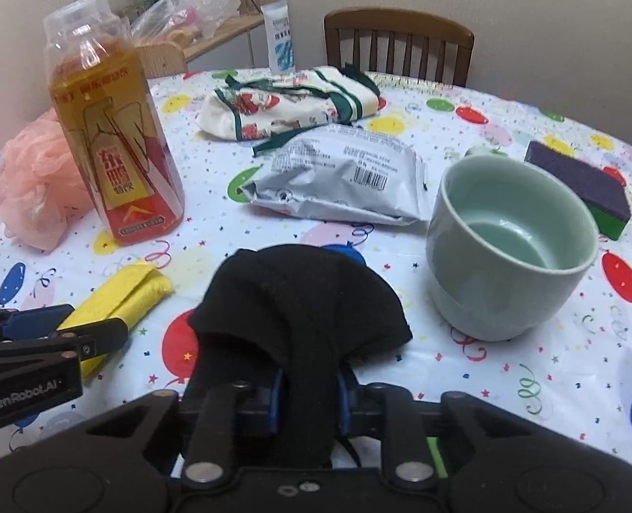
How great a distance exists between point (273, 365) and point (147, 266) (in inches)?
4.64

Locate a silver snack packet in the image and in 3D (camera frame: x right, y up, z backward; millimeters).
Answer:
(343, 176), at (18, 53, -232)

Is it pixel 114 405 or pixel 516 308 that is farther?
pixel 114 405

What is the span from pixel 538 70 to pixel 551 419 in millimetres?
1099

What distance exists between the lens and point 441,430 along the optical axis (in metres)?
0.09

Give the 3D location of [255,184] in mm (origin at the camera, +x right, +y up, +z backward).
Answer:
(-41, 50, -240)

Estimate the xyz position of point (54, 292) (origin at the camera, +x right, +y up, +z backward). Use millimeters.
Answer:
(-198, -23, -217)

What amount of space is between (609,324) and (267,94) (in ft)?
1.14

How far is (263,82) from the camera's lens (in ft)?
1.16

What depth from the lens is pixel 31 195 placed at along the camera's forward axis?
0.691 feet

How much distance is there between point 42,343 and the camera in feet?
0.38

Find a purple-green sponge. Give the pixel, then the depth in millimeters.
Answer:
(582, 190), 228 millimeters

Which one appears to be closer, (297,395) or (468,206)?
(297,395)

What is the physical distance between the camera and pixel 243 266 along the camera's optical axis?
161 mm

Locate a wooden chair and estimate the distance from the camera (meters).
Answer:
[398, 20], 0.832 meters

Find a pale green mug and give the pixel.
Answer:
[510,248]

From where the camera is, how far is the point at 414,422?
0.256ft

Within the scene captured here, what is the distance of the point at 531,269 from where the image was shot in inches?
4.70

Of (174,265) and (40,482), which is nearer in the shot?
(40,482)

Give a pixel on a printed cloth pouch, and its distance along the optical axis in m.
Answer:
[290,99], 0.330 m

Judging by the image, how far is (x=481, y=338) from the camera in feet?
0.56

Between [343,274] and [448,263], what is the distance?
4.8cm
